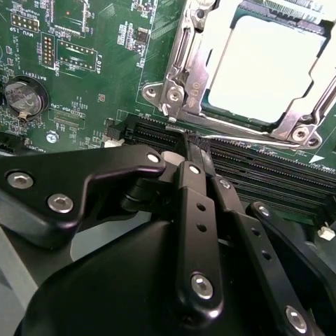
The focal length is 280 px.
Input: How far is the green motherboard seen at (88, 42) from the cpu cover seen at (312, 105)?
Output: I get 114 mm.
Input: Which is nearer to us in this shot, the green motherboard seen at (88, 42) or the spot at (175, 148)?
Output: The green motherboard seen at (88, 42), it seems.
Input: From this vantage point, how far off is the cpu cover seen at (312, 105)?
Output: 135 mm or so.
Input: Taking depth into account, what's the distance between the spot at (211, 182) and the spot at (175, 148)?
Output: It comes to 43 mm.
